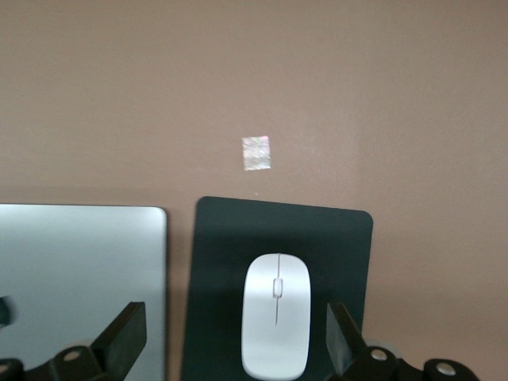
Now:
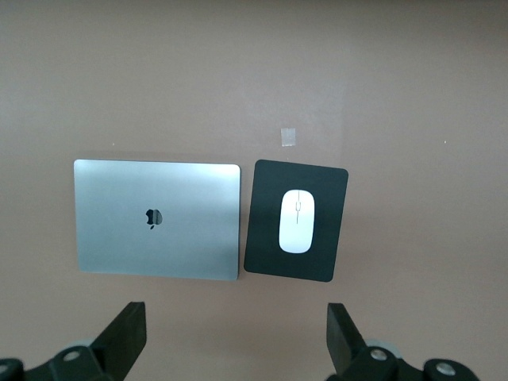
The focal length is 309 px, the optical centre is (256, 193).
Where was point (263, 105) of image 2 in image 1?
[209, 97]
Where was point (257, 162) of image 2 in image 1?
[200, 201]
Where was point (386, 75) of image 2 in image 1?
[434, 38]
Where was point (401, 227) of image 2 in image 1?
[480, 323]
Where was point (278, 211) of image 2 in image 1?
[240, 294]
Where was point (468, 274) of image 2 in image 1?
out of view
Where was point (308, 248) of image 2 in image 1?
[302, 370]
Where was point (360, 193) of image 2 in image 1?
[397, 257]
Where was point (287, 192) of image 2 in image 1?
[257, 259]
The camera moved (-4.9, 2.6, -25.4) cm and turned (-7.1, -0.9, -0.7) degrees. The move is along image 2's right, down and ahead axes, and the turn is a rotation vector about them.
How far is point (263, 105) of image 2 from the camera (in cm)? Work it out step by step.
In image 1: (209, 97)
Lens distortion: small
Without the rotation = (209, 97) rotated by (7.1, 0.9, 0.7) degrees = (213, 53)
Disparity in y = 53 - 105 = -52 px
Pixels from centre = 53 - 193 = -140 px
Depth = (focal length * move down - pixels from centre * move ahead) / disparity = (309 * 2.6 - (-140) * (-25.4)) / (-52) = (803.4 - 3556) / (-52) = -2752.6 / (-52) = 52.9 cm
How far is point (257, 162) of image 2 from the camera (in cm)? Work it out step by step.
In image 1: (200, 201)
Lens distortion: small
Without the rotation = (200, 201) rotated by (7.1, 0.9, 0.7) degrees = (205, 162)
Disparity in x = 205 - 257 = -52 px
Pixels from centre = 205 - 256 = -51 px
Depth = (focal length * move right - pixels from centre * move ahead) / disparity = (309 * (-4.9) - (-51) * (-25.4)) / (-52) = (-1514.1 - 1295.4) / (-52) = -2809.5 / (-52) = 54.0 cm
